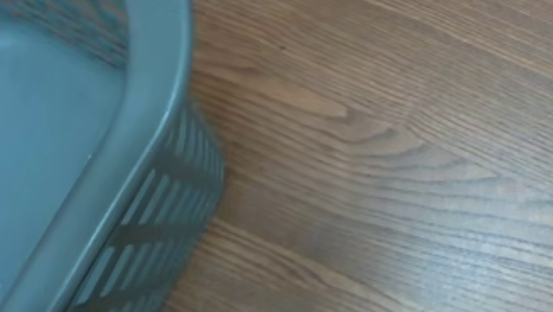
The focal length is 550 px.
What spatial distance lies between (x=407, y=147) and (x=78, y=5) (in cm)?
24.5

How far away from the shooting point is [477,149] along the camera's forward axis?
1.390ft

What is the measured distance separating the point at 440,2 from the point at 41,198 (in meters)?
0.357

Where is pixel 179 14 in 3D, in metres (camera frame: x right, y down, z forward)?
(-0.027, -0.040, 0.171)

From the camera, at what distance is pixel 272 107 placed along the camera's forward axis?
455 mm

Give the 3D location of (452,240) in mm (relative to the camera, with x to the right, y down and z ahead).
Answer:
(140, 66, 415)

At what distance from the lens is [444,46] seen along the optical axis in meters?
0.442

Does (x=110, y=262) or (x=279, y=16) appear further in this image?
(x=279, y=16)

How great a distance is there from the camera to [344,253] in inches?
16.79

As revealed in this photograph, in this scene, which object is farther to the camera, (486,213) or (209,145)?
(486,213)

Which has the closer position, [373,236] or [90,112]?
[373,236]

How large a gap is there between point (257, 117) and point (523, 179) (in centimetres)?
22.0

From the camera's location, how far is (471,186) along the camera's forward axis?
42.0 centimetres

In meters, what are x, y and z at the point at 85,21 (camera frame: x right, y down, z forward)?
(-0.117, -0.083, 0.381)

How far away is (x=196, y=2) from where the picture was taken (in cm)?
48.1

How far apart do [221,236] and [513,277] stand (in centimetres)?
23.4

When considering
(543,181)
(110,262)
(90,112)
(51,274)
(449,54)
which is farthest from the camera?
(90,112)

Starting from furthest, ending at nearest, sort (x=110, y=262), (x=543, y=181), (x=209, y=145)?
(x=543, y=181)
(x=209, y=145)
(x=110, y=262)

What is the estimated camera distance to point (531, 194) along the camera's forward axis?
16.17 inches

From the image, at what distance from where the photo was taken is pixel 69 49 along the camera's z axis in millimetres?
483

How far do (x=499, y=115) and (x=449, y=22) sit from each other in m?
0.087

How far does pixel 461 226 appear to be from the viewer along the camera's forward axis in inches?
16.36

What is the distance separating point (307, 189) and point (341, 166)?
0.033m
